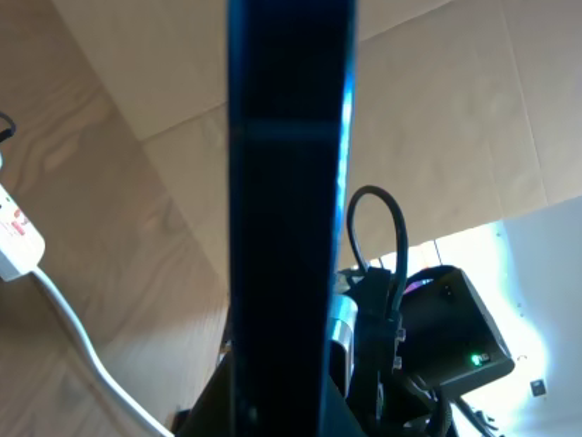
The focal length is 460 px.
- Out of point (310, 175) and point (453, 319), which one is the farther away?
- point (453, 319)
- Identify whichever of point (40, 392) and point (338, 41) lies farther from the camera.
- point (40, 392)
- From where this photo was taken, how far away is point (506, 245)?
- 369.3 cm
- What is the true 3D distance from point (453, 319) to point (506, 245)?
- 380.0 cm
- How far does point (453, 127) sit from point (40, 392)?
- 73.0 cm
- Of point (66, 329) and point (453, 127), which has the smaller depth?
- point (66, 329)
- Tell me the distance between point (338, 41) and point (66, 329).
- 57.8 cm
